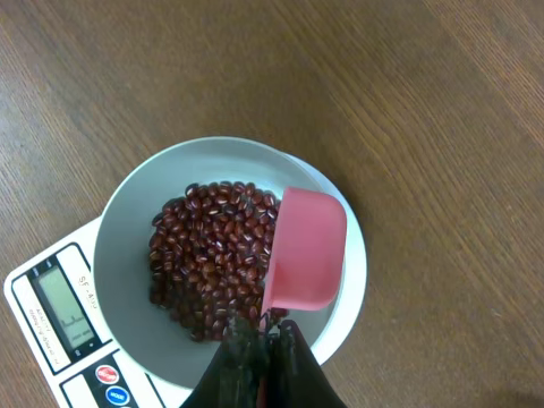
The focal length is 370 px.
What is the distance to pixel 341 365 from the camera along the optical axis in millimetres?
248

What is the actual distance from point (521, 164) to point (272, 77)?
196 millimetres

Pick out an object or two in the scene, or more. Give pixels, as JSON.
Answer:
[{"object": "pink scoop", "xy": [306, 249]}]

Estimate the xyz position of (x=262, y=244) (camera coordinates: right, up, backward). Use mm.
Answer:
(-6, -23, -212)

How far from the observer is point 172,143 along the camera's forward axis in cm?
27.0

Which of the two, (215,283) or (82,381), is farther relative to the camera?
(82,381)

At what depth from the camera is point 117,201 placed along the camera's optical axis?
0.584 ft

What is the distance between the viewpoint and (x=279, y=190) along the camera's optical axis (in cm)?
21.3

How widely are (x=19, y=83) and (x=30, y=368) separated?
0.21 metres

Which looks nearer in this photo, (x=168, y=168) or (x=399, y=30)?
(x=168, y=168)

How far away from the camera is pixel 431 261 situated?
0.848 feet

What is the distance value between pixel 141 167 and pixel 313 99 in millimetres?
149

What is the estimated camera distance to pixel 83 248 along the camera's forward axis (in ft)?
0.78

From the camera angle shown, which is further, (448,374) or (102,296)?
(448,374)

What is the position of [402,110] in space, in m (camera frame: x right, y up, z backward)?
(0.098, 0.070, -0.274)

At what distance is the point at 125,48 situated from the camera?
28.0 centimetres

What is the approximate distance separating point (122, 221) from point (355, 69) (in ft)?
0.66

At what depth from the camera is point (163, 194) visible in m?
0.20
